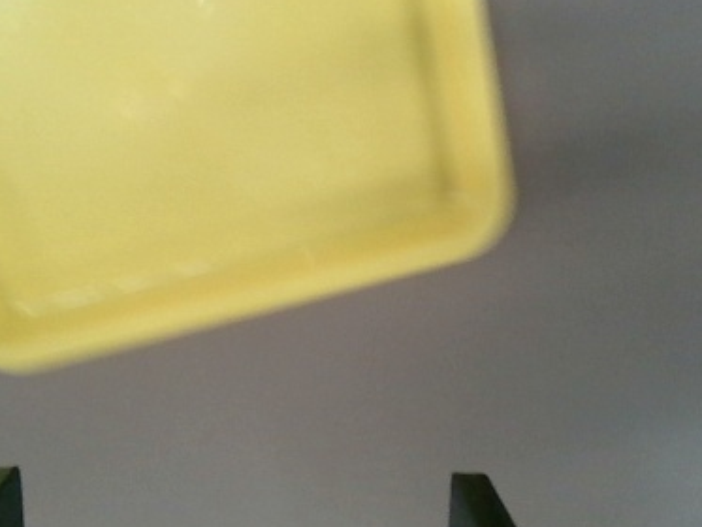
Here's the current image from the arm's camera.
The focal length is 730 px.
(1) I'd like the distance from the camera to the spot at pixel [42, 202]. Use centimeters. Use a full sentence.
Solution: The camera's distance to the spot at pixel [42, 202] comes out to 41.3 centimetres.
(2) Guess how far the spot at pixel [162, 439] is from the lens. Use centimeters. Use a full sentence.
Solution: In this image, the depth of the spot at pixel [162, 439] is roughly 48.6 centimetres.
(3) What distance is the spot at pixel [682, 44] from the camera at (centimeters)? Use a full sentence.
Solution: The depth of the spot at pixel [682, 44] is 42.6 centimetres.
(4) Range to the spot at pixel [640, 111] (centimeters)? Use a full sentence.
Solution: The camera is separated from the spot at pixel [640, 111] by 43.9 centimetres.
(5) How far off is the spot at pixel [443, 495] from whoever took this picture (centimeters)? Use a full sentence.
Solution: From the lens, the spot at pixel [443, 495] is about 53.2 centimetres away.
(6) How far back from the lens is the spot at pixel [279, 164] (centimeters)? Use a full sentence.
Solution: Measured from the camera, the spot at pixel [279, 164] is 42.3 centimetres away.
